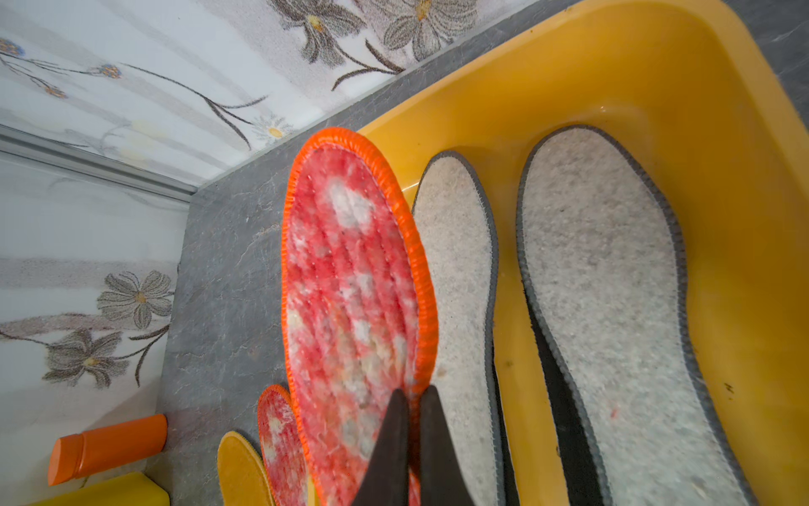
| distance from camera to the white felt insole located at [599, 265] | 0.16 m |
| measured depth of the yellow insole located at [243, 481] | 0.32 m |
